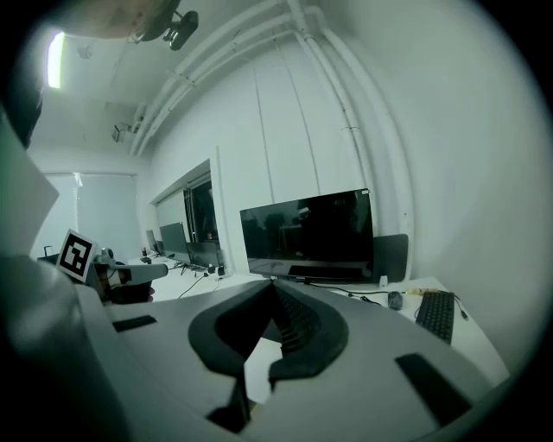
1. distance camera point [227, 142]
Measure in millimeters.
Close to 1013 mm.
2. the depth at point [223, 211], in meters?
Somewhere near 1.071 m.
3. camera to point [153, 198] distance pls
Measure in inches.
It's roughly 77.9 in from the lens.
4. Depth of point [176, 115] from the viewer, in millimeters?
1514 mm from the camera.
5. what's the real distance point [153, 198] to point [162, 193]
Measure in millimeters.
roughly 502 mm
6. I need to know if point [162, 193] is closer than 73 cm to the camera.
nope
